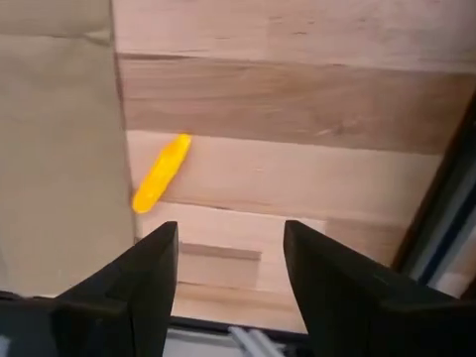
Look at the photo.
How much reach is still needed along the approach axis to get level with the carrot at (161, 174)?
Roughly 9.0 cm.
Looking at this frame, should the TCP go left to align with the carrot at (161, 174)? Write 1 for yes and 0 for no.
1
